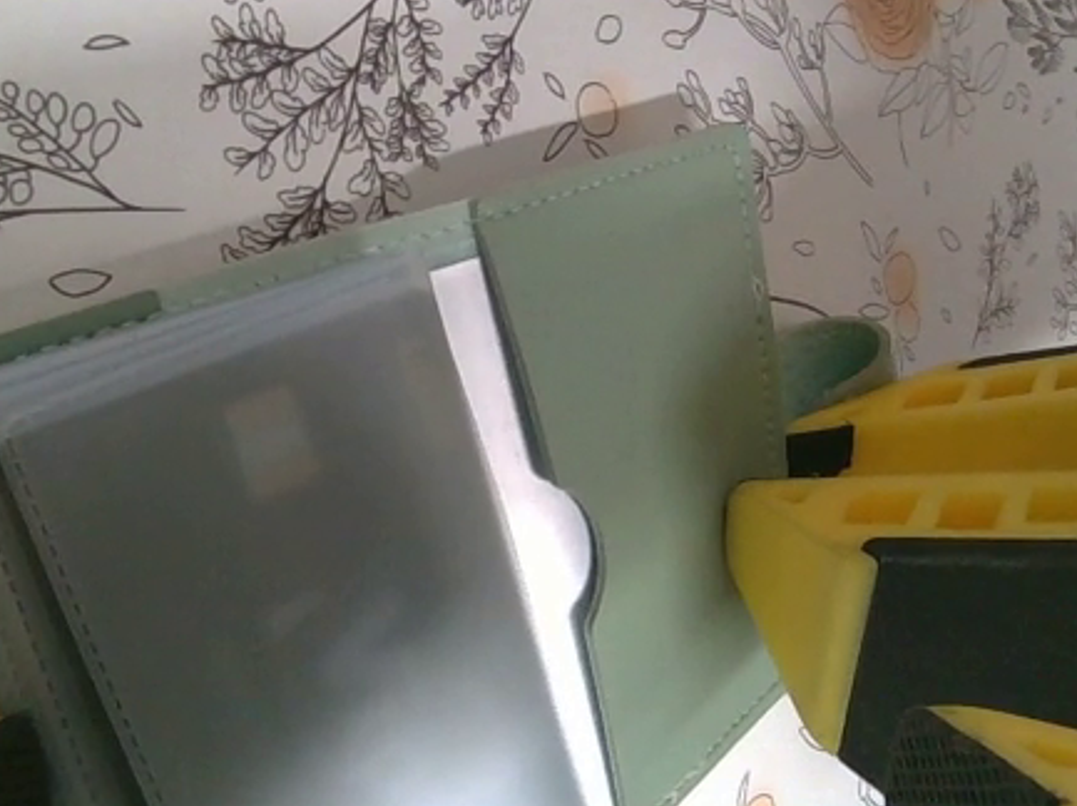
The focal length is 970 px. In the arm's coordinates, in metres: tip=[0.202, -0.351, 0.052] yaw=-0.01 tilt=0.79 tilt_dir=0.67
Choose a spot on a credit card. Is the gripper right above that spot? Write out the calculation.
Credit card: at (518, 523)
Going straight down, the gripper lands at: (364, 712)
Offset right in the image ≈ 0.034 m
Offset up in the image ≈ 0.017 m
Image right, in the arm's axes = (cos(yaw), sin(yaw)) = (cos(-0.01), sin(-0.01)) = (1.000, -0.010)
Image up, in the arm's axes = (-sin(yaw), cos(yaw)) = (0.010, 1.000)
Move = offset right × image right + offset up × image up = 0.034 × (1.000, -0.010) + 0.017 × (0.010, 1.000) = (0.034, 0.017) m
New position = tip + move = (0.202, -0.351) + (0.034, 0.017) = (0.236, -0.334) m
Distance to move = √(0.034² + 0.017²) = 0.038 m
Lined up (within 0.02 m)? 0.038 ≥ 0.02, so no
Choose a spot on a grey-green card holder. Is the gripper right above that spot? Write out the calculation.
Grey-green card holder: at (628, 426)
Going straight down, the gripper lands at: (364, 712)
Offset right in the image ≈ 0.053 m
Offset up in the image ≈ 0.032 m
Image right, in the arm's axes = (cos(yaw), sin(yaw)) = (cos(-0.01), sin(-0.01)) = (1.000, -0.010)
Image up, in the arm's axes = (-sin(yaw), cos(yaw)) = (0.010, 1.000)
Move = offset right × image right + offset up × image up = 0.053 × (1.000, -0.010) + 0.032 × (0.010, 1.000) = (0.053, 0.031) m
New position = tip + move = (0.202, -0.351) + (0.053, 0.031) = (0.255, -0.320) m
Distance to move = √(0.053² + 0.031²) = 0.061 m
Lined up (within 0.02 m)? 0.061 ≥ 0.02, so no
